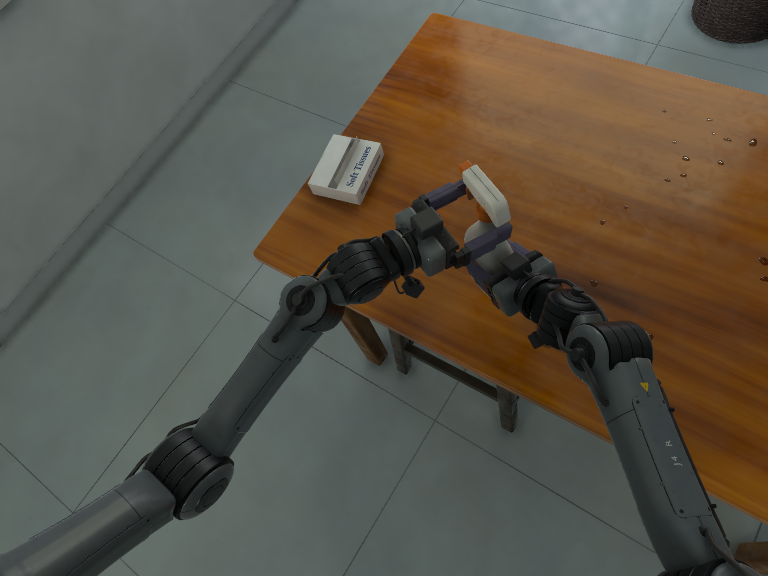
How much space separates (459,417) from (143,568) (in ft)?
3.535

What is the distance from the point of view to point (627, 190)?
3.544 ft

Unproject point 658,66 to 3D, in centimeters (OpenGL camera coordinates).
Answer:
(107.7, 86.9, -213.4)

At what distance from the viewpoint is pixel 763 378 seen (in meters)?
0.885

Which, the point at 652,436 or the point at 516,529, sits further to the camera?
the point at 516,529

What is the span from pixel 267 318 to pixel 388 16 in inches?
61.72

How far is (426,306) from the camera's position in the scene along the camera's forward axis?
105.3cm

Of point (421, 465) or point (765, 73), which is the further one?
point (765, 73)

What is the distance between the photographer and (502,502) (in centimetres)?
156.4

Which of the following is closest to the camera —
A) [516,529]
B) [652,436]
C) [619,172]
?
[652,436]

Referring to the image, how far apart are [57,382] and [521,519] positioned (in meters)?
1.702

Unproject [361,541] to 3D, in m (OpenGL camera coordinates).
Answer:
(-0.066, -0.741, -1.590)

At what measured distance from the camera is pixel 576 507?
1524mm

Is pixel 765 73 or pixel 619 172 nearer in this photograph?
pixel 619 172

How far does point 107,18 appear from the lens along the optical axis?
6.490 feet

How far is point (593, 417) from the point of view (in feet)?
2.981

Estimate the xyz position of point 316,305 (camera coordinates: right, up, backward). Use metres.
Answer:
(-0.089, -0.023, -0.721)

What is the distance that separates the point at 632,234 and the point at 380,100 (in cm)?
65.5

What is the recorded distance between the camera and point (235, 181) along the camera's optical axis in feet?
7.509

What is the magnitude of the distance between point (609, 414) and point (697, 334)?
43.3cm

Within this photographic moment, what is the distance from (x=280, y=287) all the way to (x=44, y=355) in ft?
3.138

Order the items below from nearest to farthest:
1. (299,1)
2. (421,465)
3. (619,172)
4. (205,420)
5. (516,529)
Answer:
(205,420) → (619,172) → (516,529) → (421,465) → (299,1)

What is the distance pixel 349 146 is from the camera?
4.068ft
